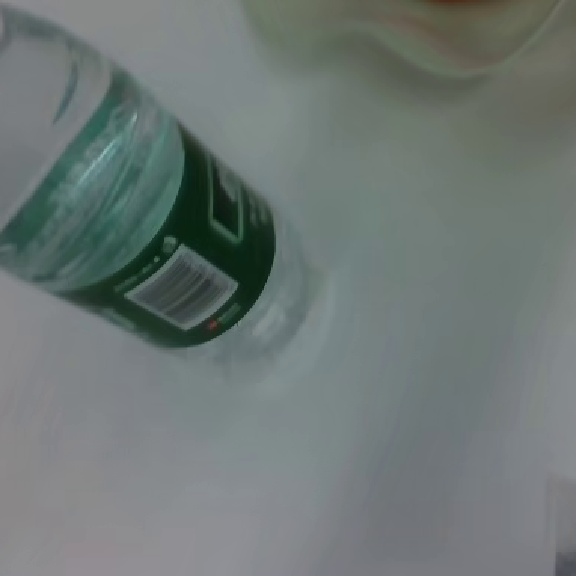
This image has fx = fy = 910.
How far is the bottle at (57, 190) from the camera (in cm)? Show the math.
True size ~ 5.7 cm
Opposite edges: (16, 275), (117, 68)
Size in the image = sqrt((117 - 16)**2 + (275 - 68)**2) = 230 px
Depth = focal length * true size / size in the image = 910 * 5.7 / 230 = 22.6 cm
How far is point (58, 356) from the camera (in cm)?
33.8
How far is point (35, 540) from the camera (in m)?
0.309
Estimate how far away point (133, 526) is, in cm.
29.7
